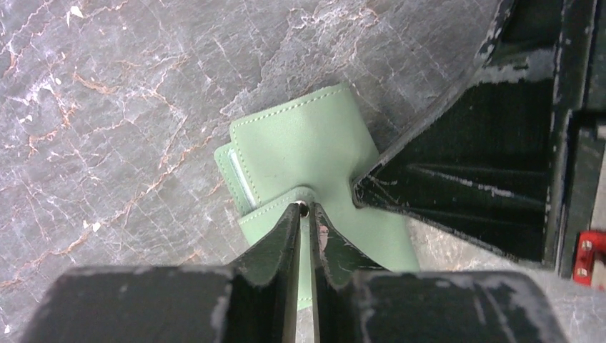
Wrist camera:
Q: Let me check the distance from the surface at x=114, y=259 to the surface at x=376, y=242.
A: about 16.5 cm
Q: Do you think the surface at x=493, y=239 or the surface at x=127, y=98 is closer to the camera?
A: the surface at x=493, y=239
Q: How far does the camera sit from the surface at x=114, y=259?
A: about 19.7 cm
Q: Work out how far the surface at x=38, y=236 is from the camera's viewpoint.
A: about 20.3 cm
